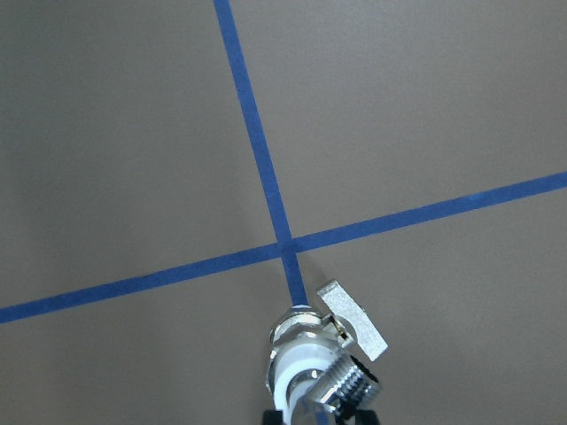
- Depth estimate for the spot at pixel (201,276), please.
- 271 millimeters
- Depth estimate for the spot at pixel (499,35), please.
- 263 millimeters
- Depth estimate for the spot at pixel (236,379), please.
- 272 millimeters
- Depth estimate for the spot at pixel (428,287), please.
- 267 millimeters
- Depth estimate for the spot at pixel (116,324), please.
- 274 millimeters
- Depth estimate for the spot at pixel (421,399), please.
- 268 millimeters
